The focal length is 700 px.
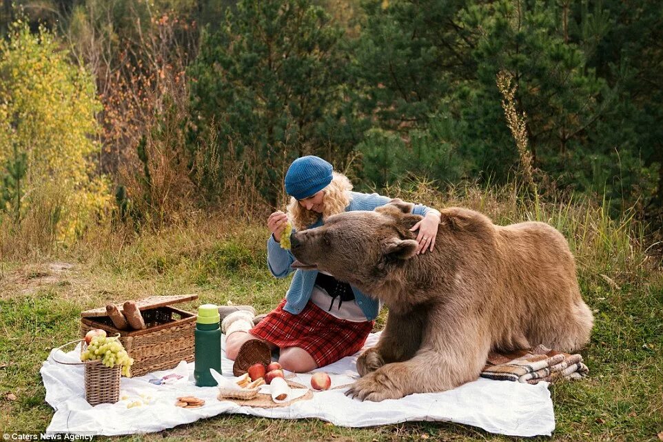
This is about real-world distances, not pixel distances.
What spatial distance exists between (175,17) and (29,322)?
1788 cm

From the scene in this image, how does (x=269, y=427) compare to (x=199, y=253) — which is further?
(x=199, y=253)

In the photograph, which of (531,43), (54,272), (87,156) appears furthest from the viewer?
(87,156)

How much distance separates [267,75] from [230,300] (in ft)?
21.5

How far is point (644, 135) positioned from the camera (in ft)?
33.9

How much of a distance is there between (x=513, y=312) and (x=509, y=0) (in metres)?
6.18

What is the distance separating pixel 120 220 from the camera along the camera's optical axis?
8266mm

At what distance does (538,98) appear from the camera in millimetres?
9219

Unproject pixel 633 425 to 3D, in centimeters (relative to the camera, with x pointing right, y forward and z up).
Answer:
(158, 367, -107)

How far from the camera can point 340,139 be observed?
11.8m

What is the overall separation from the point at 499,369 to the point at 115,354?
7.09ft

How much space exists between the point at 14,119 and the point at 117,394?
16.3 m

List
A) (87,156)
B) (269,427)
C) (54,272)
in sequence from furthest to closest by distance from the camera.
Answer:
(87,156)
(54,272)
(269,427)

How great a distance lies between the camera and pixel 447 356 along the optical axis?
12.5ft

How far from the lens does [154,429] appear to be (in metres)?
3.45

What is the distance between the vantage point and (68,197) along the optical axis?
880 cm

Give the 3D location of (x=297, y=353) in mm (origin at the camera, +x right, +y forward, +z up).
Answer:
(-211, 4344, -820)

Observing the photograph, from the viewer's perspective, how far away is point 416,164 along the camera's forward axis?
8.73m

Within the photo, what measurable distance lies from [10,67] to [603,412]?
2049 cm

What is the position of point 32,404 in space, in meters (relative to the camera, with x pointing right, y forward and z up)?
(-1.67, 3.92, -1.02)

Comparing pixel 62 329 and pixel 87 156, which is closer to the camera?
pixel 62 329

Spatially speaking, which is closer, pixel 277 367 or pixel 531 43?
pixel 277 367

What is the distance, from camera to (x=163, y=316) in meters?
4.75
